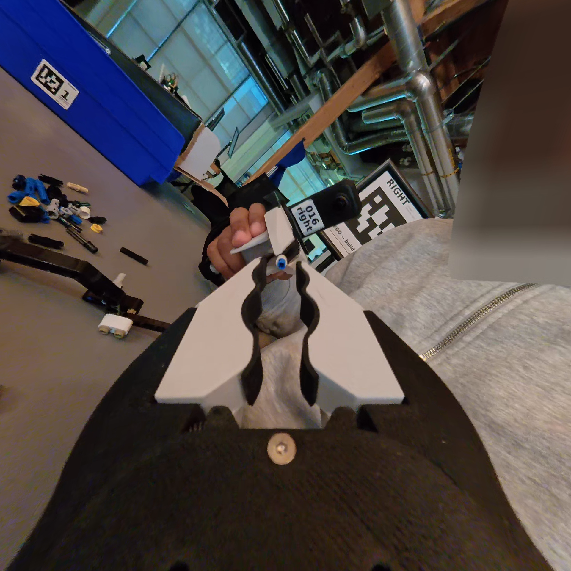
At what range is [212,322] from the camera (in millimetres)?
88

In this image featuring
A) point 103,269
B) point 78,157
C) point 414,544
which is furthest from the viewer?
point 78,157

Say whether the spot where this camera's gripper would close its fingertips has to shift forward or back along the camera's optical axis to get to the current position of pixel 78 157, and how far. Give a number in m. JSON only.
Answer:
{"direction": "forward", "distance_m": 0.125}

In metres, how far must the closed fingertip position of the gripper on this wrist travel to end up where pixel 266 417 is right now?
0.133

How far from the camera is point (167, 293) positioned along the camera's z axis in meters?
0.227

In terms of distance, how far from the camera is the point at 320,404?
7.6 cm

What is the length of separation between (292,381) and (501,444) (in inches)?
5.83

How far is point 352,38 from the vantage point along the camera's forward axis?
2375 millimetres

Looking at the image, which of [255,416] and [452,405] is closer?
[452,405]

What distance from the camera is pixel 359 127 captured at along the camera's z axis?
3444 millimetres

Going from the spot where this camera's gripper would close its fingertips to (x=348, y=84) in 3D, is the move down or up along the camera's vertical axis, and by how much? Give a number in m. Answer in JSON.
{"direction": "up", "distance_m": 2.093}

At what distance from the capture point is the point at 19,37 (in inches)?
10.77

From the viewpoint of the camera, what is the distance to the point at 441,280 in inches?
9.93

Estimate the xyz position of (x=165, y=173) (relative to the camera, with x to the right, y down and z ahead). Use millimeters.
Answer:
(-182, -170, 364)

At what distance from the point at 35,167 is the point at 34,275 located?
13.7 centimetres

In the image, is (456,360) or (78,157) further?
(78,157)

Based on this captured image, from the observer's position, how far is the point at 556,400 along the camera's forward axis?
152 mm

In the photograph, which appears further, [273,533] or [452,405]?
[452,405]

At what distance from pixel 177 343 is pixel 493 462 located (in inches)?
8.00

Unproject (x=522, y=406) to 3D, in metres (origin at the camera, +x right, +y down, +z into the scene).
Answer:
(0.156, 0.080, 0.158)

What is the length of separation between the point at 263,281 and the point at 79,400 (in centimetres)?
10.0

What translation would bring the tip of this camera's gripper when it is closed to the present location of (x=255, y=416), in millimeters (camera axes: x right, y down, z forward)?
(-25, 123, 45)

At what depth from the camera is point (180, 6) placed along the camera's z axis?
15.186 feet

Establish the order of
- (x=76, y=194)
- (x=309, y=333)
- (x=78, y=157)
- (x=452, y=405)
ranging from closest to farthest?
(x=452, y=405), (x=309, y=333), (x=76, y=194), (x=78, y=157)

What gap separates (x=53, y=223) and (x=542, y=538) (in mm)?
347

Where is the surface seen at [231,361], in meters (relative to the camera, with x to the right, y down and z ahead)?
(-0.016, 0.023, 0.073)

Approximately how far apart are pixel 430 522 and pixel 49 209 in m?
0.253
